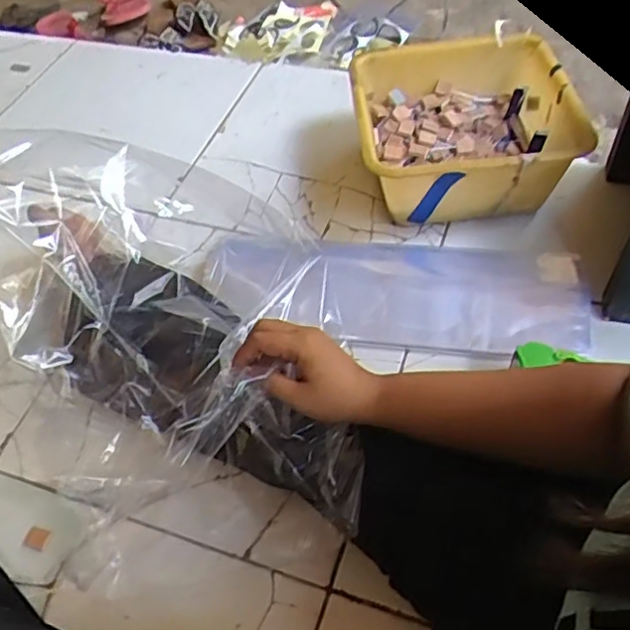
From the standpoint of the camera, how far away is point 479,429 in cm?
49.0

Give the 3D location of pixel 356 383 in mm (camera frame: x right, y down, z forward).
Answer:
(32, 54, 506)

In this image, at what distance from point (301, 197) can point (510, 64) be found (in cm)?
35.6

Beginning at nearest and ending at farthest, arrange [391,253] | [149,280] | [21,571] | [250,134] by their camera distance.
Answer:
[21,571] → [149,280] → [391,253] → [250,134]

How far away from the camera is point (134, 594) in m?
0.616

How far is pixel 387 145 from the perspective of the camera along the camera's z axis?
0.891 meters

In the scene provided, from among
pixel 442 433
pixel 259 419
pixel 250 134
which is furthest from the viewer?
pixel 250 134

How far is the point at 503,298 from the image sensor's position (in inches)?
30.25

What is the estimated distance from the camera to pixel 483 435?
1.612ft

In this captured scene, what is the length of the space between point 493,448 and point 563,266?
14.89 inches

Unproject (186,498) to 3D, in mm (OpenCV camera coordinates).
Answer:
(-133, 190, 665)

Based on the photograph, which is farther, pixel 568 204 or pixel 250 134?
pixel 250 134

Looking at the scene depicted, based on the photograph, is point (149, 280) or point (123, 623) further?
point (149, 280)

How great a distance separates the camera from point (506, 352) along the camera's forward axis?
723mm

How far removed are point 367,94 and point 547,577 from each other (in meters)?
0.745

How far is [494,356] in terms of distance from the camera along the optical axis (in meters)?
0.727

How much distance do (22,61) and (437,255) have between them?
91.4cm

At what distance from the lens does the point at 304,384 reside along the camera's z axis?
507 millimetres

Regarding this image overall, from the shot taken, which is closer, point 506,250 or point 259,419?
point 259,419

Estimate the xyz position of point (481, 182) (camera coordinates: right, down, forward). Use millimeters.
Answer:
(204, -163, 789)

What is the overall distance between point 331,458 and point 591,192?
576 millimetres

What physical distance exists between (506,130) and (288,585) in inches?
27.06

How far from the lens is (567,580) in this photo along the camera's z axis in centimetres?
30.7
